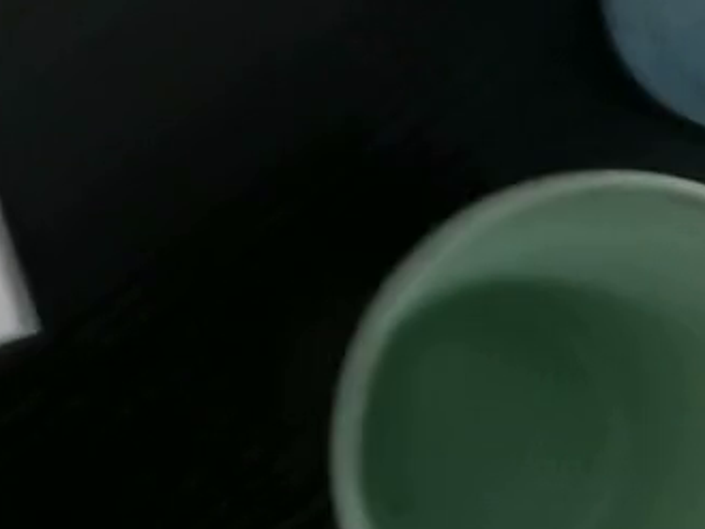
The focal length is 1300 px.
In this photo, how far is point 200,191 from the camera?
0.882 feet

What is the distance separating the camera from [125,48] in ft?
0.895

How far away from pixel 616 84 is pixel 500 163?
3.1 cm

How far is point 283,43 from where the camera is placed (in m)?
0.277

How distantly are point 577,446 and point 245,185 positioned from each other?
0.280 feet

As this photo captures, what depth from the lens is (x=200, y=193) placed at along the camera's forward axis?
269mm

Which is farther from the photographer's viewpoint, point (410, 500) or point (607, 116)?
point (607, 116)

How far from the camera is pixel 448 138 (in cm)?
27.7

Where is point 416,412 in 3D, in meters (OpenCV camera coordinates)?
(0.013, 0.029, 0.255)

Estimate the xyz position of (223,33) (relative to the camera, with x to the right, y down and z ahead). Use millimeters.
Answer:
(-27, -48, 276)

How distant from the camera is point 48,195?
0.868ft

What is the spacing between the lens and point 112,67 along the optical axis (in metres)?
0.272

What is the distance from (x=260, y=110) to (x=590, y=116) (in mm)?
70

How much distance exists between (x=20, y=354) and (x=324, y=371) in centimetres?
6.1

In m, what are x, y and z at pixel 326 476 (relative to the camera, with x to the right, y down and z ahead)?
(-0.005, 0.043, 0.261)

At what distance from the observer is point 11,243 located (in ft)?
0.855

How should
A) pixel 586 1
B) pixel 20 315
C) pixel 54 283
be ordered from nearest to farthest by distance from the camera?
pixel 20 315
pixel 54 283
pixel 586 1

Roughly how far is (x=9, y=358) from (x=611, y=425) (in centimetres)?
12.0

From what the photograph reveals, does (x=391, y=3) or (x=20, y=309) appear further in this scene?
(x=391, y=3)

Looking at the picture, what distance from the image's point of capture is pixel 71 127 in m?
0.268

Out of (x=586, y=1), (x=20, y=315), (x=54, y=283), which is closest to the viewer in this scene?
(x=20, y=315)

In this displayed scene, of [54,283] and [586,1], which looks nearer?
[54,283]

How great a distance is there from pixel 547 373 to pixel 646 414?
21mm
